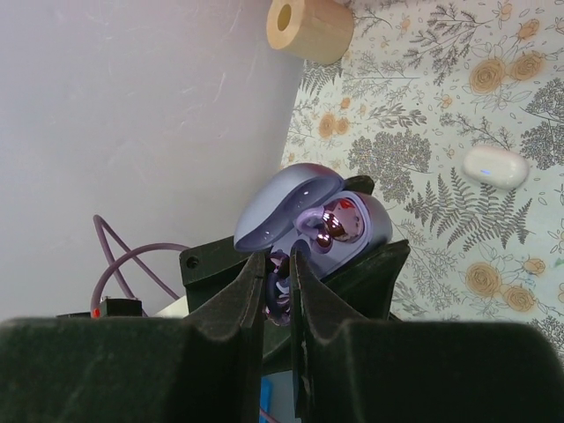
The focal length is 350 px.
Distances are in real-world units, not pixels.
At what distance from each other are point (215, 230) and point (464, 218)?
537mm

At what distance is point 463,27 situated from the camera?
42.3 centimetres

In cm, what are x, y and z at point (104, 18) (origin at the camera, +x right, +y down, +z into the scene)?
(-28.1, -31.0, 54.1)

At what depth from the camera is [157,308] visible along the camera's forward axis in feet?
2.62

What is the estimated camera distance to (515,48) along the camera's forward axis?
376mm

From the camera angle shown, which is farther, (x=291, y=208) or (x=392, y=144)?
(x=392, y=144)

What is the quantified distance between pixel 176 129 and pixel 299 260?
60.4 centimetres

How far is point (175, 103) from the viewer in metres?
0.65

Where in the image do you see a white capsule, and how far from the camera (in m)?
[495, 166], 0.369 m

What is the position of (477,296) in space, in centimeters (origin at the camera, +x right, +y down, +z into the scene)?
(23.2, 9.7, 40.8)

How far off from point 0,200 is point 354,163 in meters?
0.59

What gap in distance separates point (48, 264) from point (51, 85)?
324 mm

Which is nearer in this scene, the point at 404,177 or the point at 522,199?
the point at 522,199

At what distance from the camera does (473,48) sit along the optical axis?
16.29 inches

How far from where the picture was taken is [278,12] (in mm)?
574

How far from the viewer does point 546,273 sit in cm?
35.1

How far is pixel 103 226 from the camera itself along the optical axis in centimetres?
65.5
